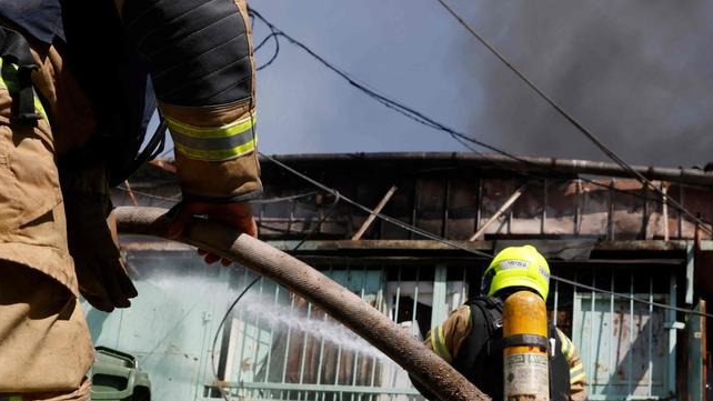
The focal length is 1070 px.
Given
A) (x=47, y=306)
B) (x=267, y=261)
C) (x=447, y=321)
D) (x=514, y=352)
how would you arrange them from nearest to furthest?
(x=47, y=306)
(x=267, y=261)
(x=514, y=352)
(x=447, y=321)

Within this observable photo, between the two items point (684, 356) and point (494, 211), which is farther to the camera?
point (494, 211)

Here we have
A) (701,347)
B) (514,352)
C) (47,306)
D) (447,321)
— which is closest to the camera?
(47,306)

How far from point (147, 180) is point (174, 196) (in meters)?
0.48

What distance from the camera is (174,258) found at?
10494mm

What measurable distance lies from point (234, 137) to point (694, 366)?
8341 millimetres

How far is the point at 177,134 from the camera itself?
2.06m

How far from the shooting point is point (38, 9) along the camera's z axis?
200 centimetres

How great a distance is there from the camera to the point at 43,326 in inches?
69.3

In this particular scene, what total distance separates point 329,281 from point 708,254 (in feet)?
27.5

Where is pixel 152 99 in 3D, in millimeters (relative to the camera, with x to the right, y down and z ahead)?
(-440, -219, 2343)

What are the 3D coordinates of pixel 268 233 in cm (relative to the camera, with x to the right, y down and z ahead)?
(-96, 36, 1173)

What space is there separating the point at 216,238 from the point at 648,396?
319 inches

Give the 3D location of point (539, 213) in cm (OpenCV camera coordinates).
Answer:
(200, 15, 1167)

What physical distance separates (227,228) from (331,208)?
31.6ft

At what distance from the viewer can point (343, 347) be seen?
10276 millimetres

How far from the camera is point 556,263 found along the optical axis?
34.1 feet

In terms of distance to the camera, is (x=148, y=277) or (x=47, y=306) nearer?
(x=47, y=306)

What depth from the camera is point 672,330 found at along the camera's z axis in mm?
9580

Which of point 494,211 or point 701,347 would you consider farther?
point 494,211

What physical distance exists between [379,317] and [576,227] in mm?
9607

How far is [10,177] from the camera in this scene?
5.93ft

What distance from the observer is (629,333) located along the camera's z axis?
9.94 meters
